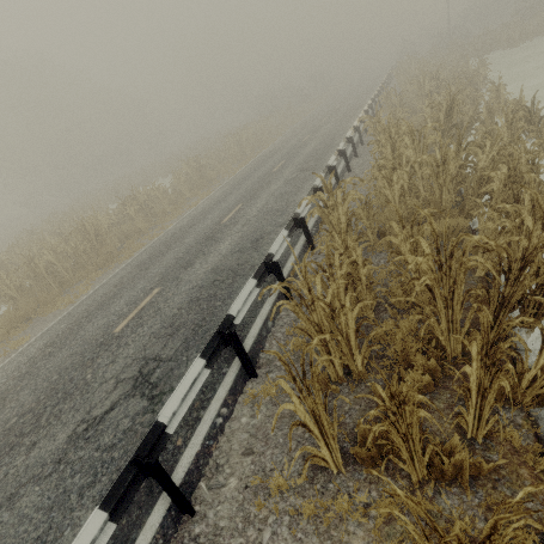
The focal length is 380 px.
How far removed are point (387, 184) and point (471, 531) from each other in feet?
20.5

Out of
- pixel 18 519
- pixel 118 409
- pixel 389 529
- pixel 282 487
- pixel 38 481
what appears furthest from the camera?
pixel 118 409

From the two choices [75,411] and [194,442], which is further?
[75,411]

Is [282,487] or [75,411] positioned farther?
[75,411]

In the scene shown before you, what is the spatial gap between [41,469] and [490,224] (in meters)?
7.34

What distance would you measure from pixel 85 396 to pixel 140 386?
1124 mm

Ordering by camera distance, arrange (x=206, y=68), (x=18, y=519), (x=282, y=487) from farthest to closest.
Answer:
(x=206, y=68), (x=18, y=519), (x=282, y=487)

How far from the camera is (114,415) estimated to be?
5900mm

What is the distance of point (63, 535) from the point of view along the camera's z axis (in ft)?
14.3

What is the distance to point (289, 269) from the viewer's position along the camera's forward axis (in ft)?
27.2

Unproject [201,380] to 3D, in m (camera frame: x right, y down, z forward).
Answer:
(-0.92, 1.43, 5.06)

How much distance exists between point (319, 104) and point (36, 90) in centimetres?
3292

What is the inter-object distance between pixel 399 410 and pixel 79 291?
40.4 feet

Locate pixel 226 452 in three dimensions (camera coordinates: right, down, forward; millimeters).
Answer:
(-556, 2218, 4739)

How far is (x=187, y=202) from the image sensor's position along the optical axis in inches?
819

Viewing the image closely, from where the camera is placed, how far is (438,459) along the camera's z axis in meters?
3.41

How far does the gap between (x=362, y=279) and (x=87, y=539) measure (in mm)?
4330

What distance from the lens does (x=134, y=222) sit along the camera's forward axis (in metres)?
18.2

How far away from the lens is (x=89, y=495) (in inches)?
185

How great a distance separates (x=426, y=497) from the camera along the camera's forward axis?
3.45 meters

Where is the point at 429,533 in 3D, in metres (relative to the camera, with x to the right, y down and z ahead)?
(1.31, 2.16, 3.17)

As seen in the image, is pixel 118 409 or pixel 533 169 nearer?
pixel 118 409

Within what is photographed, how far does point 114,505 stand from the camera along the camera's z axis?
11.9ft
